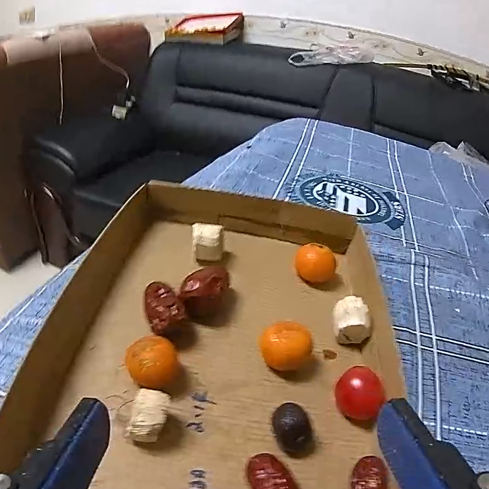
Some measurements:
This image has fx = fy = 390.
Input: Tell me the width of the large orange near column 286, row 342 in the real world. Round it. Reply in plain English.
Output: About 3 centimeters, judging by the image.
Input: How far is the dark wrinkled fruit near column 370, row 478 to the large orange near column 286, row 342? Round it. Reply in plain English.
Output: I get 9 centimeters.
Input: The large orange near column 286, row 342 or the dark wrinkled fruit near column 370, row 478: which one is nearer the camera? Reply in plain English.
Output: The dark wrinkled fruit sits closer.
